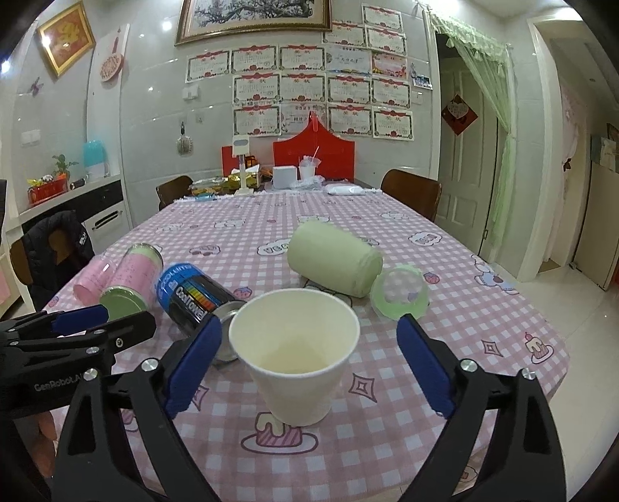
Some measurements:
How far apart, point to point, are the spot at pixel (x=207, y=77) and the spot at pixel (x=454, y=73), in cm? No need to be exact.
218
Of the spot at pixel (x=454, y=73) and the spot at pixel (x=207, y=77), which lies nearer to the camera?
spot at pixel (x=207, y=77)
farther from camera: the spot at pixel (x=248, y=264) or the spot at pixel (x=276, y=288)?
spot at pixel (x=248, y=264)
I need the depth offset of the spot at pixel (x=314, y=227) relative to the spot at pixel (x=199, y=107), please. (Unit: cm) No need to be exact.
-81
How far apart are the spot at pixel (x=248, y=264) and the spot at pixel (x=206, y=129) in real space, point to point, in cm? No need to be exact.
121
